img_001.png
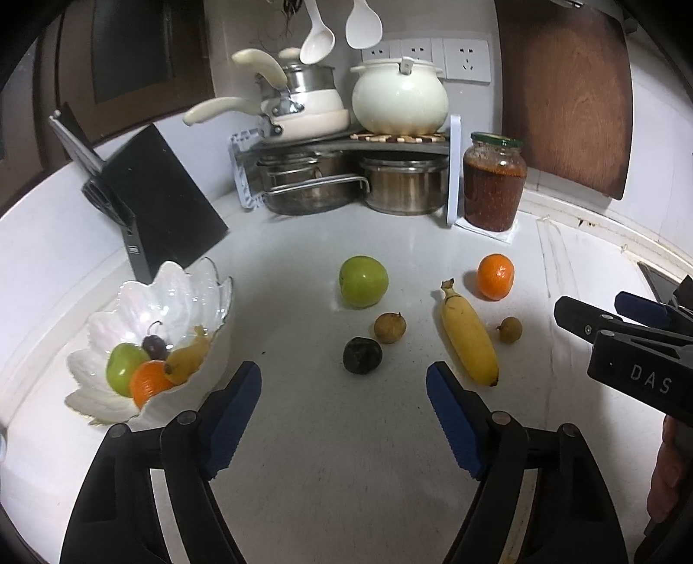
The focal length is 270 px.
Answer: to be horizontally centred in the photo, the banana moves left.
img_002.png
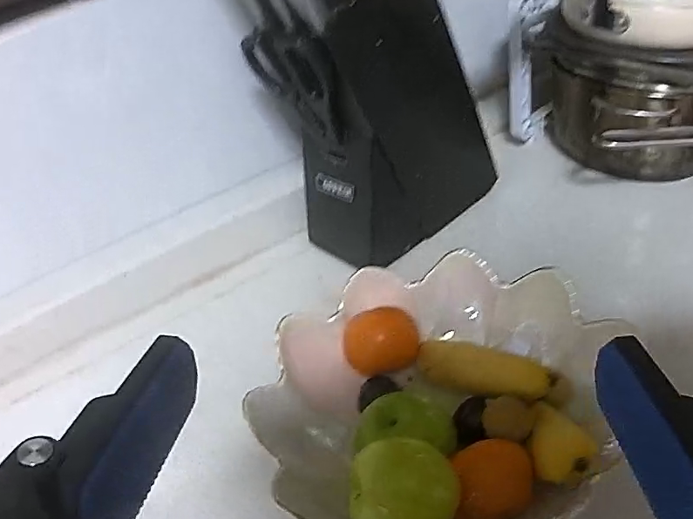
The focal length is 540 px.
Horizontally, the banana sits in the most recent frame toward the right.
